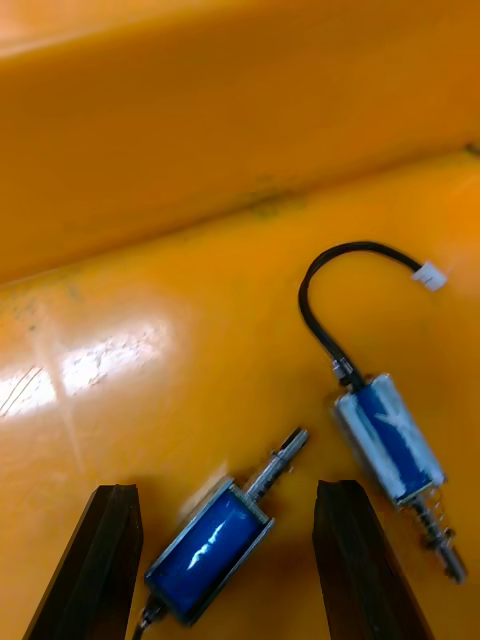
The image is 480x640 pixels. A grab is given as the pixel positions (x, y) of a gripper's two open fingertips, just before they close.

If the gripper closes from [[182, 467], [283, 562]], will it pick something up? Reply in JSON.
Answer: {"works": true}

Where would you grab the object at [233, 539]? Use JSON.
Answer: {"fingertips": [[176, 465], [285, 574]]}

